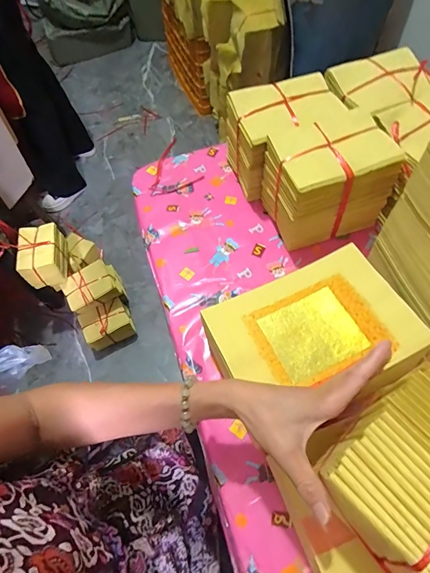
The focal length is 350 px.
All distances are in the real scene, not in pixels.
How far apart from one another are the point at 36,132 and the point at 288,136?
151.6cm

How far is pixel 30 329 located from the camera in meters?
1.39

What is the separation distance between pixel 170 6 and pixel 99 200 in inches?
40.62

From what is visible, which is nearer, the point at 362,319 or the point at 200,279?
the point at 362,319

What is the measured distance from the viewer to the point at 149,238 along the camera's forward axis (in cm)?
60.4

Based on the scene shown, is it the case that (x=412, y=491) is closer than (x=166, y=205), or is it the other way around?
(x=412, y=491)

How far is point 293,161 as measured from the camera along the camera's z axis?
47.9cm

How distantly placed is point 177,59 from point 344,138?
1740 mm

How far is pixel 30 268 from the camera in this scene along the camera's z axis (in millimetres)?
1072

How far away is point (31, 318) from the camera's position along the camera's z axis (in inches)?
54.29

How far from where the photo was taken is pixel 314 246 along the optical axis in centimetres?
57.8

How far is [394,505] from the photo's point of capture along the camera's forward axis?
248 mm

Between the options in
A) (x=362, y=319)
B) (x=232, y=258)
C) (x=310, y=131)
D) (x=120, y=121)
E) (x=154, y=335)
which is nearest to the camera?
(x=362, y=319)

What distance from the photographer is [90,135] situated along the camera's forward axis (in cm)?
174.1

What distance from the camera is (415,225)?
416 millimetres

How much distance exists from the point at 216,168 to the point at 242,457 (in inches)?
19.78

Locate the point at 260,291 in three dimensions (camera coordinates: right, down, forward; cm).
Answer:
(5.9, 0.7, 45.4)

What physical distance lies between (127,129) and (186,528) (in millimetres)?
1796

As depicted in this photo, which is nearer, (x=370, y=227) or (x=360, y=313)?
(x=360, y=313)

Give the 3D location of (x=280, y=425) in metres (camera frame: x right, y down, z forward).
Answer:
(0.056, 0.119, 0.296)

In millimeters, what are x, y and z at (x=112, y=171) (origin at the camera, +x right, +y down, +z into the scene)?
(-503, -565, 1706)

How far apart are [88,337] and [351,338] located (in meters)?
1.00

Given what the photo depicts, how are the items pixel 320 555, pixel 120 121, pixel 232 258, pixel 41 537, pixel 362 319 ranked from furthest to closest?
pixel 120 121 > pixel 232 258 > pixel 362 319 > pixel 320 555 > pixel 41 537
